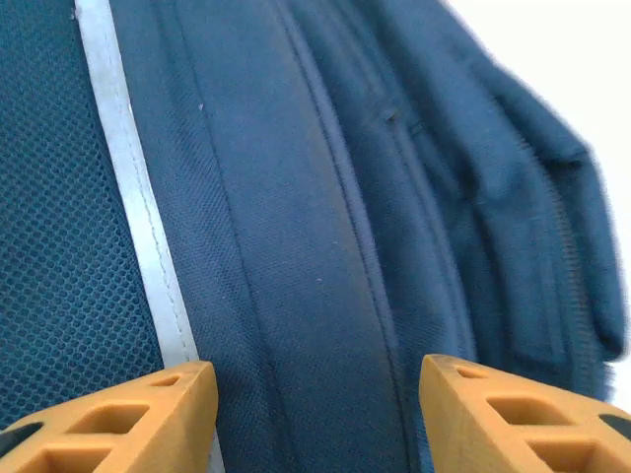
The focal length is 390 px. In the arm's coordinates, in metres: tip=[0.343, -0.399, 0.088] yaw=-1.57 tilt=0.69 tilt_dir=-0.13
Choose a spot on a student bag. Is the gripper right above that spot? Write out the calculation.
Student bag: at (296, 197)
Going straight down, the gripper lands at: (314, 374)
Error right in the image ≈ -0.005 m
Error up in the image ≈ 0.044 m
Image right, in the arm's axes = (cos(yaw), sin(yaw)) = (cos(-1.57), sin(-1.57)) = (0.001, -1.000)
Image up, in the arm's axes = (-sin(yaw), cos(yaw)) = (1.000, 0.001)
Move = error right × image right + error up × image up = -0.005 × (0.001, -1.000) + 0.044 × (1.000, 0.001) = (0.044, 0.005) m
Target = tip + move = (0.343, -0.399) + (0.044, 0.005) = (0.387, -0.394) m
Distance to move = √(0.044² + 0.005²) = 0.044 m
Lined up (within 0.02 m)? 0.044 ≥ 0.02, so no
